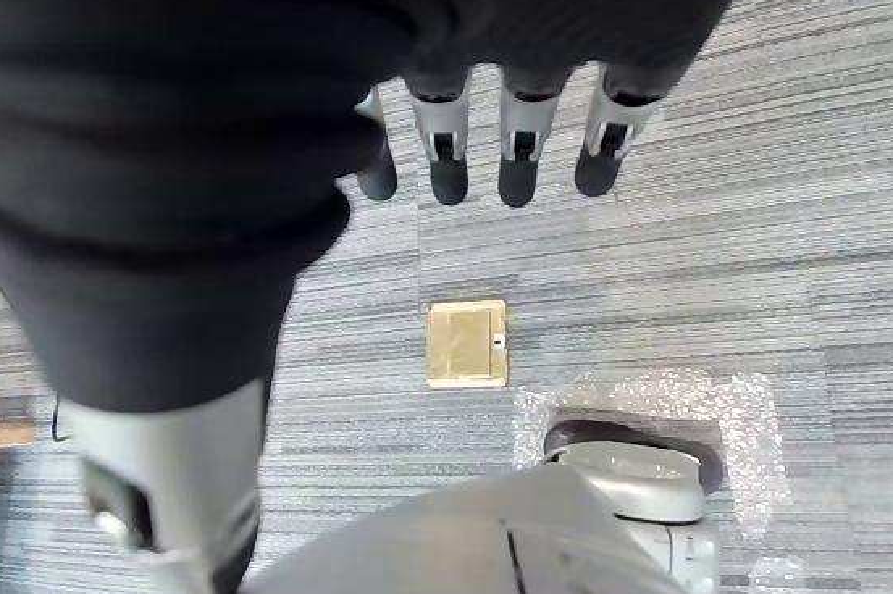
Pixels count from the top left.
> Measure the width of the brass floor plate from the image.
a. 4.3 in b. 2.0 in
a. 4.3 in
